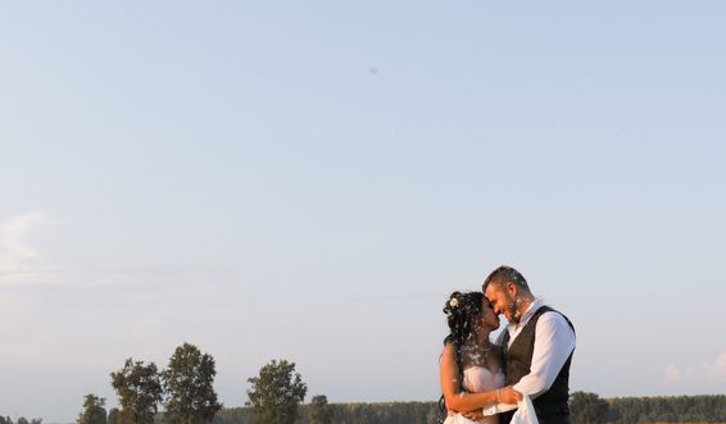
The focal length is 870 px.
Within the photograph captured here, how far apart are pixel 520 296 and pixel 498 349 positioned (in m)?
0.58

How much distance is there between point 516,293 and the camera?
790cm

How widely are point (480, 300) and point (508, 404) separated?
98cm

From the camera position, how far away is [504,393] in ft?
25.6

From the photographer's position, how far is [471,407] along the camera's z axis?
26.4ft

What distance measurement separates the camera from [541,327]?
24.8ft

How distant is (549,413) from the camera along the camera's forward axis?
7769mm

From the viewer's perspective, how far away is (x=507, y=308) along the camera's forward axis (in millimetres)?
7951

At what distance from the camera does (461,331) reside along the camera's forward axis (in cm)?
817

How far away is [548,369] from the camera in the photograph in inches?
294

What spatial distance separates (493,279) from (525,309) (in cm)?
43

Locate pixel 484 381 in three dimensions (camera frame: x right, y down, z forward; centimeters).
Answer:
(112, 158, 809)

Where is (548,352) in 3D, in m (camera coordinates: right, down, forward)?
(1.57, 1.21, 7.47)

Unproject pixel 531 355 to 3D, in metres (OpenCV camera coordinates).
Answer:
(1.50, 1.29, 7.80)

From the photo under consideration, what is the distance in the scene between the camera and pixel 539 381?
7452mm

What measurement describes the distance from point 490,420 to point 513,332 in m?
0.90
